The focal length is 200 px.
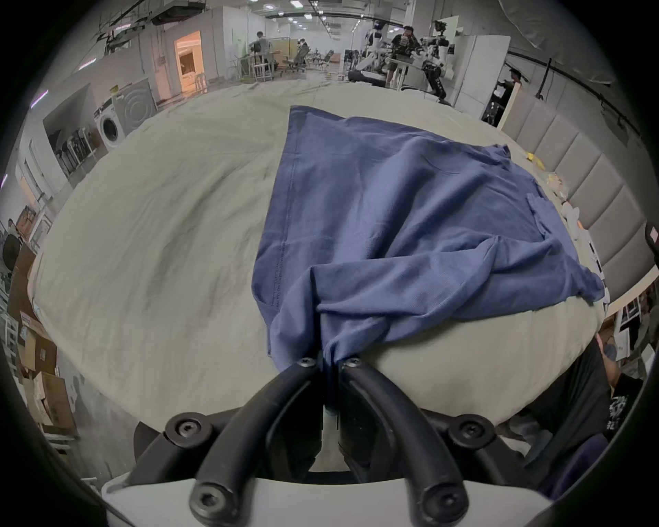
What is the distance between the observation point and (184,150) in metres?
0.231

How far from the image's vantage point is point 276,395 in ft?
0.200

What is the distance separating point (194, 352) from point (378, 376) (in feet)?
0.372

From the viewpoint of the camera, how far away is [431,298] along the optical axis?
4.05 inches

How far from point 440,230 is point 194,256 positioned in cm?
22.0

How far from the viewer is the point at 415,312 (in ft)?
0.326

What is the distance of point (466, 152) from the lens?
0.290 m

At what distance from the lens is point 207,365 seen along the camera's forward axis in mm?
98

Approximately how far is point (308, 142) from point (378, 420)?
0.282 m

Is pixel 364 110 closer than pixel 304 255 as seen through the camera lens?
No

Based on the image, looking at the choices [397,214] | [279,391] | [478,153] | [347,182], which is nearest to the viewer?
[279,391]

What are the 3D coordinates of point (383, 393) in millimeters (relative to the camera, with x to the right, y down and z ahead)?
(20, 49, 62)

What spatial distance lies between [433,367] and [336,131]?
0.312 m

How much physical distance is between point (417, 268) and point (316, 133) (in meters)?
0.241

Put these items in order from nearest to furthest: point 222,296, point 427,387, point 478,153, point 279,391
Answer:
point 279,391
point 427,387
point 222,296
point 478,153

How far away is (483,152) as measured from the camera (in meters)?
0.305

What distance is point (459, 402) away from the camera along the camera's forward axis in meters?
0.095

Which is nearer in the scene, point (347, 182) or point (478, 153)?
point (347, 182)

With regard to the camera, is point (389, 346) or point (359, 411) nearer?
point (359, 411)

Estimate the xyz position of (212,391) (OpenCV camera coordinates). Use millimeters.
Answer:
(-72, 79, 90)

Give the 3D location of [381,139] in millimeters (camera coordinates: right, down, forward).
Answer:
(78, -189, 251)

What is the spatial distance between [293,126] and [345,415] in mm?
336

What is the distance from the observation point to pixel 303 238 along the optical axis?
0.476ft
